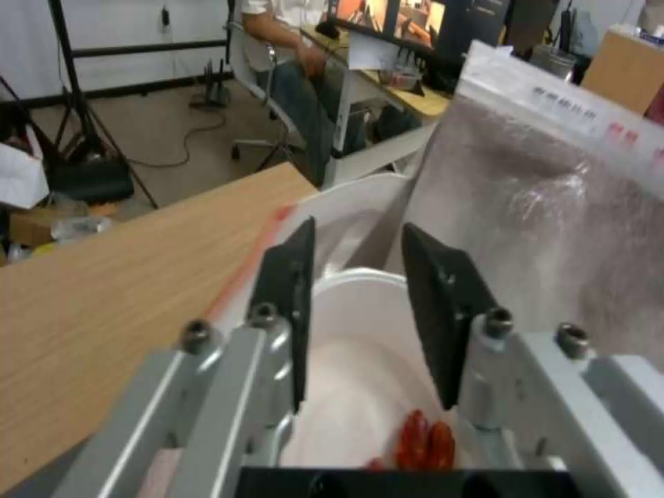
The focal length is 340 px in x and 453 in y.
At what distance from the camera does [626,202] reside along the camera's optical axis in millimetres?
254

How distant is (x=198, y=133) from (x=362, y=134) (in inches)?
53.58

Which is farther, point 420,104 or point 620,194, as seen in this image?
point 420,104

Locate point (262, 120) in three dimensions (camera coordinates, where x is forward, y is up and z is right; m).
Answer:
(2.728, 0.792, -0.566)

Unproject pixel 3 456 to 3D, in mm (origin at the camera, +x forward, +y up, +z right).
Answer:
(335, -157, -333)

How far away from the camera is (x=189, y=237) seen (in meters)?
0.575

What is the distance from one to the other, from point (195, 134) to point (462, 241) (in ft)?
8.009

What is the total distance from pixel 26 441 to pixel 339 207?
376 millimetres

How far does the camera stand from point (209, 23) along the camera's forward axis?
269.3 centimetres

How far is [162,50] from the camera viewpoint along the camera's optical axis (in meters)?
2.407

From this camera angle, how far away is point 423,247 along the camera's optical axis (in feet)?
0.371

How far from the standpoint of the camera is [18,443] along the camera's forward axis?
1.129 ft

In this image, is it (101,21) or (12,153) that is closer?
(12,153)

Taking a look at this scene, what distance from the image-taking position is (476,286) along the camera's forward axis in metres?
0.097

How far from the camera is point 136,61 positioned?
2418 millimetres

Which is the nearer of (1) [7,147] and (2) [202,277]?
(2) [202,277]

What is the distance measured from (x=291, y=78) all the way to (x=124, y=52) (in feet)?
4.451
